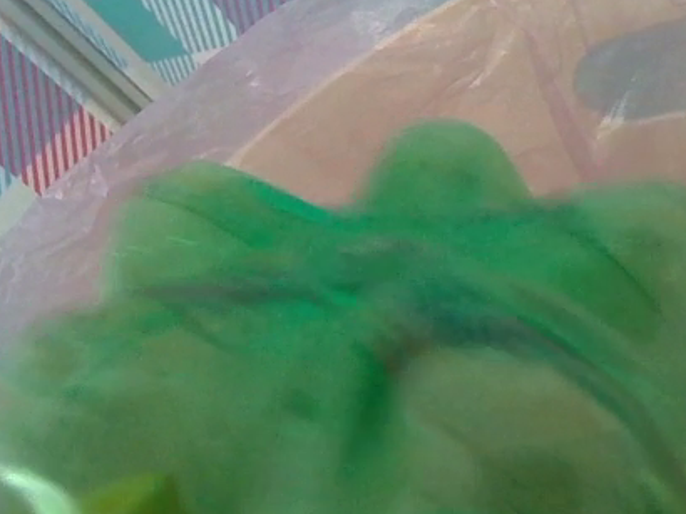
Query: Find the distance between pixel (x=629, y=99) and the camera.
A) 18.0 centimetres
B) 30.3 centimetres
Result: A)
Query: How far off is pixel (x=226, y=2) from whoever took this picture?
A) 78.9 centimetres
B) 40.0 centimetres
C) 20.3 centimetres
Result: B)
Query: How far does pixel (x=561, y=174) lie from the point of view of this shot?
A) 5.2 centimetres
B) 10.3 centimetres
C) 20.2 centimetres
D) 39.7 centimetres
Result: C)
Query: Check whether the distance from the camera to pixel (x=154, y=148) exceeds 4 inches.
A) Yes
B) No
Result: A)
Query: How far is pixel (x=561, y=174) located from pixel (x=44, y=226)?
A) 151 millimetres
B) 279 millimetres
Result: A)
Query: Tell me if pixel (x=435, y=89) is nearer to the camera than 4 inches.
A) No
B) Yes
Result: A)
